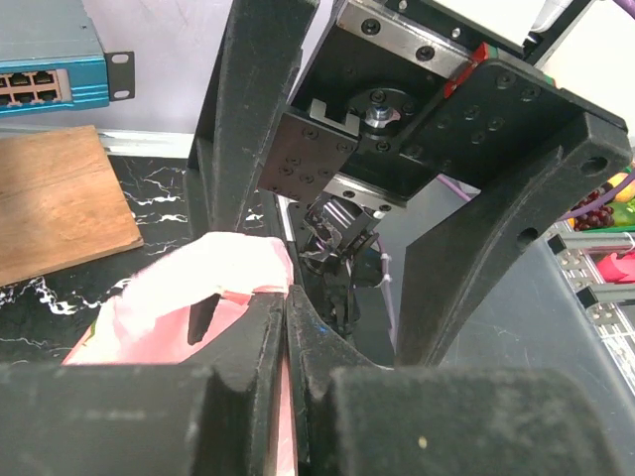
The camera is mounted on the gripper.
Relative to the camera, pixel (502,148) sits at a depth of 6 in.
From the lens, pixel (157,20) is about 22 in away.
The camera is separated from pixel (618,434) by 25 in.
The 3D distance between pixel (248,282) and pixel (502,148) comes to 4 in.
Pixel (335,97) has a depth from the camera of 7 in.
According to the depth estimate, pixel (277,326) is 4 in from the camera.
